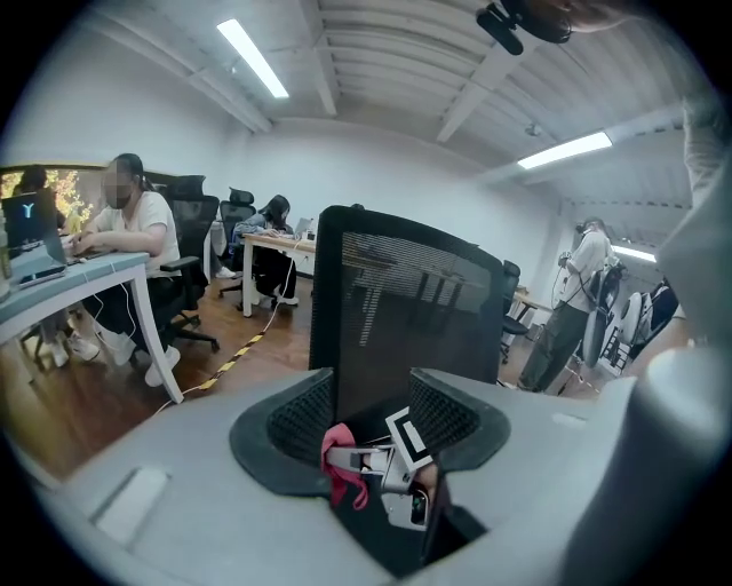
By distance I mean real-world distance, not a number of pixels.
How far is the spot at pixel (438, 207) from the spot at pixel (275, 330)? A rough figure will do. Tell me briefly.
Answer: ~9 feet
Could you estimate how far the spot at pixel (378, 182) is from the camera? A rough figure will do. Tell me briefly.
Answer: The camera is 7 feet from the spot at pixel (378, 182).
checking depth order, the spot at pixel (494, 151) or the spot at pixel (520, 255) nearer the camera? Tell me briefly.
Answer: The spot at pixel (494, 151) is in front.
